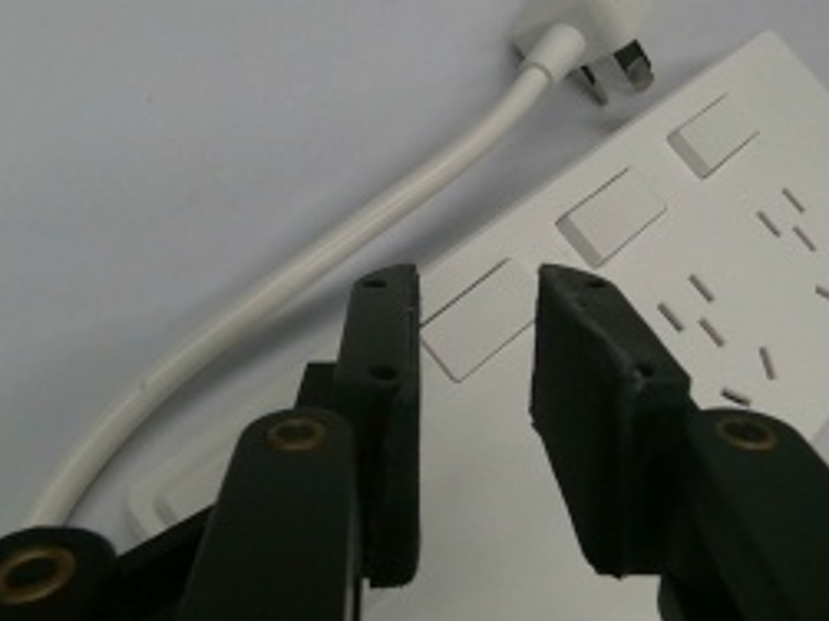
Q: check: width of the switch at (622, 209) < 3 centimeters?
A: Yes.
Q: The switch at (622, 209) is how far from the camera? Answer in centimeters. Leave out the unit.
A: 16.7
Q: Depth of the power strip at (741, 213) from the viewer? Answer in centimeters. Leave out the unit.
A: 17.9
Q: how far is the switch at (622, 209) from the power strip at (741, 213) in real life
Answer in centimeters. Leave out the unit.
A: 3.5
